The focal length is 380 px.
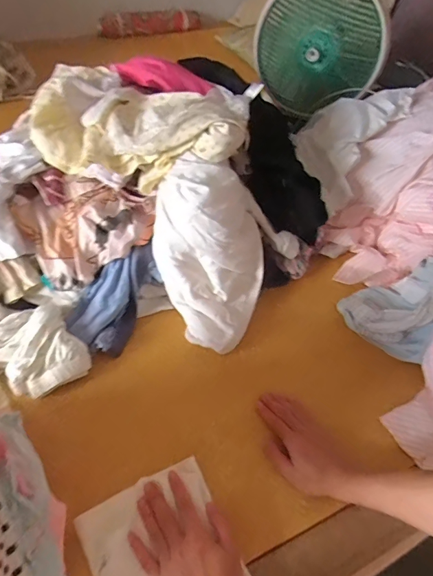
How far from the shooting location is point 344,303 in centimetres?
67.8

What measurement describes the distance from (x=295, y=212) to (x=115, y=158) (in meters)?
0.319

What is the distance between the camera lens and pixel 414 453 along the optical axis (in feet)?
1.783

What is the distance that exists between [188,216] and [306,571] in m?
0.476

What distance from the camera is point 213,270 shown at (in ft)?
2.036

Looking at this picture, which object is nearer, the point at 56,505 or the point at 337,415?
the point at 56,505

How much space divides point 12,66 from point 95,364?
1004mm

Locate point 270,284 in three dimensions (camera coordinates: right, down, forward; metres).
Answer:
(0.104, -0.007, 0.748)

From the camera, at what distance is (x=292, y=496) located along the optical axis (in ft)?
1.676

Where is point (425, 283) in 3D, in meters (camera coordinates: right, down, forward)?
(0.341, -0.007, 0.636)

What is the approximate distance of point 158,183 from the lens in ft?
1.976

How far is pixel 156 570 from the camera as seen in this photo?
0.433 m

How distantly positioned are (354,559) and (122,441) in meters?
0.326

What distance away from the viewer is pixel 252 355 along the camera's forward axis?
0.636 meters

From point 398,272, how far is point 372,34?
0.485 m

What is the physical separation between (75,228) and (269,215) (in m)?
0.338

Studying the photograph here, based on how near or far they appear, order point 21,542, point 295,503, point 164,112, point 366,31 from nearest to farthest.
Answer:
point 21,542 → point 295,503 → point 164,112 → point 366,31

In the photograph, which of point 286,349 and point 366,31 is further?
point 366,31

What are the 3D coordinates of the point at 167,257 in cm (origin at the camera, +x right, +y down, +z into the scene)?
(-7.8, -4.9, 60.7)

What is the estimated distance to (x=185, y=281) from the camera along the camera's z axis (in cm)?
61.8

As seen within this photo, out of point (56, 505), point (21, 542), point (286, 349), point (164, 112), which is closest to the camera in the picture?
point (21, 542)

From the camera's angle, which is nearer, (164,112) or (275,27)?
(164,112)

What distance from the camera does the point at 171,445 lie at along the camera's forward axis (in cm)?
54.3
